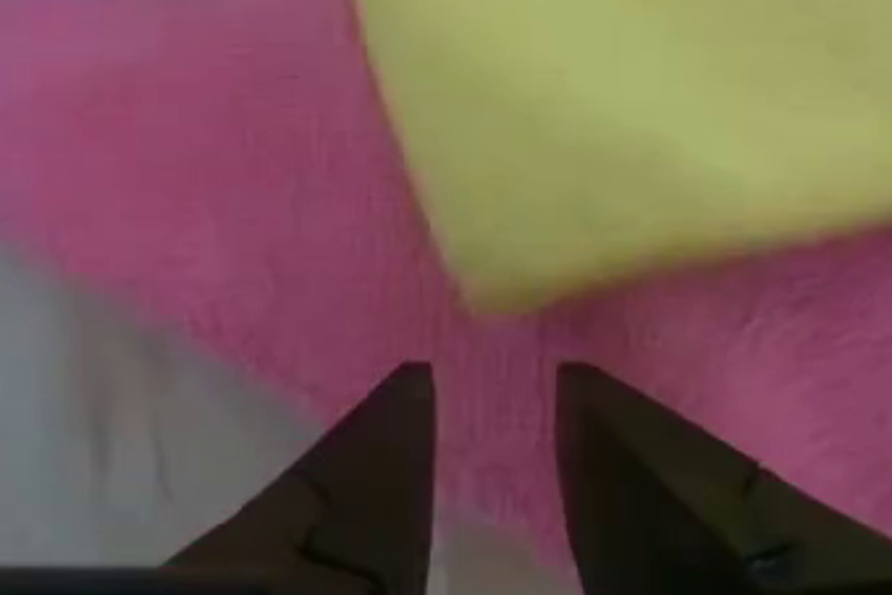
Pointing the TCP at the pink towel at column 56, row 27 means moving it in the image up.
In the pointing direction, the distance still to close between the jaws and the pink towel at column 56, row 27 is 2in.
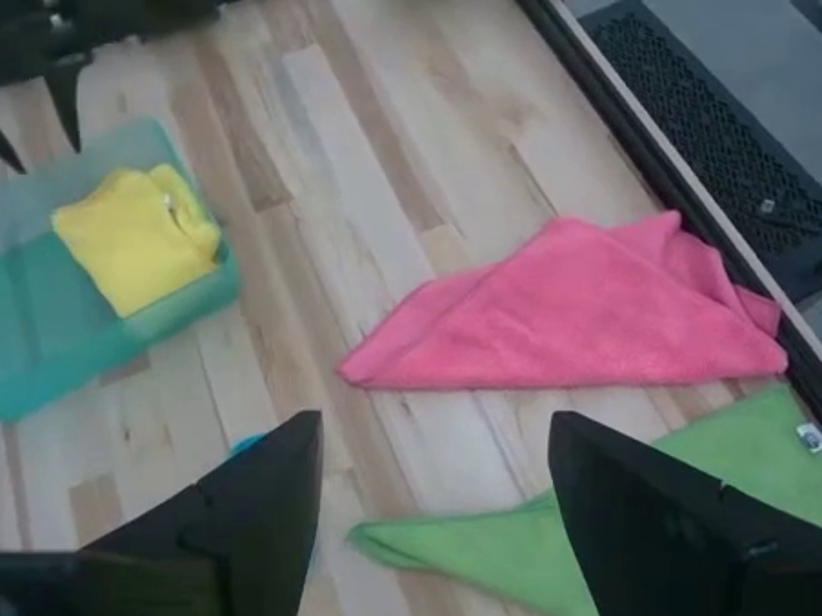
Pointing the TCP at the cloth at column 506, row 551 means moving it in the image down.
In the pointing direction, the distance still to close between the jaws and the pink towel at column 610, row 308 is 15in.
